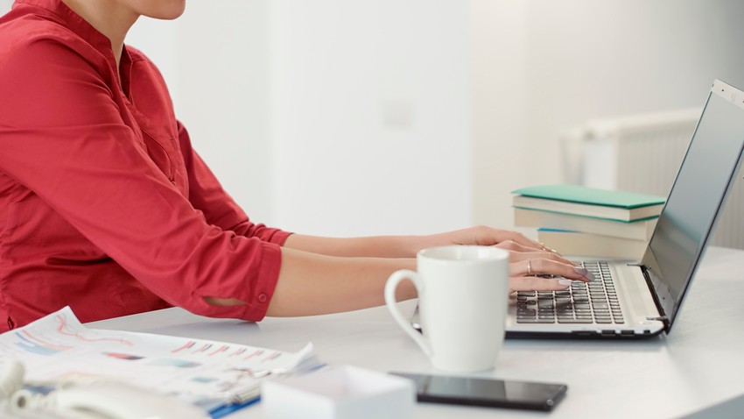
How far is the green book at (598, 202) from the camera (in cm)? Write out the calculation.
Endpoints: (512, 191), (661, 211)
Physical span ≈ 24.2 cm
Span in the image = sqrt((661 - 512)^2 + (211 - 191)^2) = 150 px
Focal length ≈ 920 px
Distance = focal length * physical span / span in the image = 920 * 24.2 / 150 = 148.4 cm
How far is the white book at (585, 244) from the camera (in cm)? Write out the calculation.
Endpoints: (537, 240), (644, 252)
Physical span ≈ 17.1 cm
Span in the image = sqrt((644 - 537)^2 + (252 - 240)^2) = 108 px
Distance = focal length * physical span / span in the image = 920 * 17.1 / 108 = 145.7 cm
